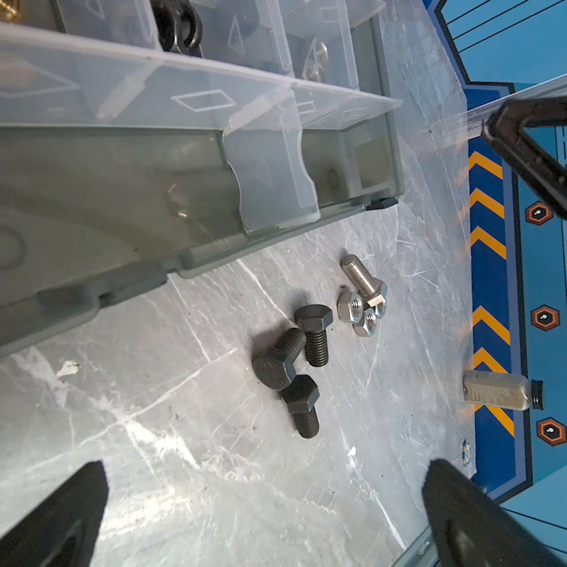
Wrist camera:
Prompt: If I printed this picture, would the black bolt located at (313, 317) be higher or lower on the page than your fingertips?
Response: Higher.

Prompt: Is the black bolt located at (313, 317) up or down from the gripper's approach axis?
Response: Down.

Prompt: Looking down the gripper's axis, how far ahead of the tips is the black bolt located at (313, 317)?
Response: ~0.139 m.

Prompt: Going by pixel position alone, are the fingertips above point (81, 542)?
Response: Yep.

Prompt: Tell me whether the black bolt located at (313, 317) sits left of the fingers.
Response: Nope.

